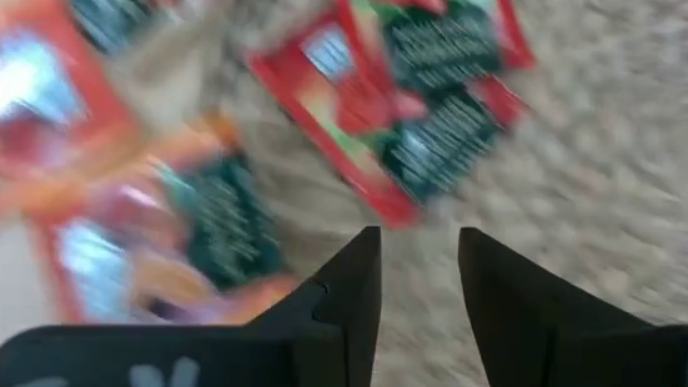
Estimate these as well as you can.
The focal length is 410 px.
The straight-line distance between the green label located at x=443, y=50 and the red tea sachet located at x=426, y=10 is 15 millimetres.
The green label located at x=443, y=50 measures 26 millimetres across.
